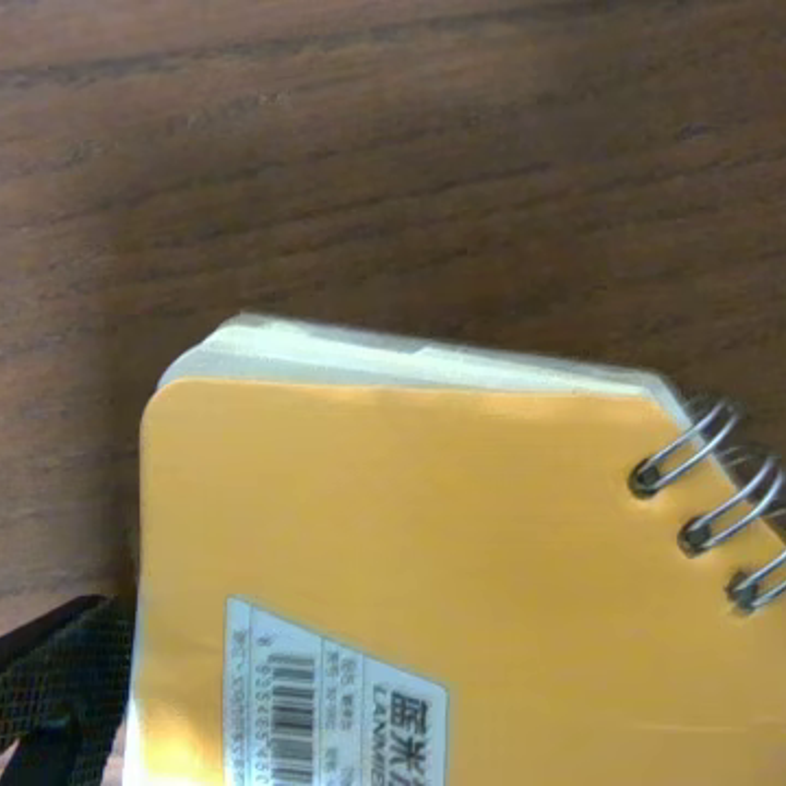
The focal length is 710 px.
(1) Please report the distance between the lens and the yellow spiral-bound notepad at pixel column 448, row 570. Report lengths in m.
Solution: about 0.077 m
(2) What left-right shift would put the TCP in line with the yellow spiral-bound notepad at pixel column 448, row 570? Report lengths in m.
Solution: left: 0.001 m
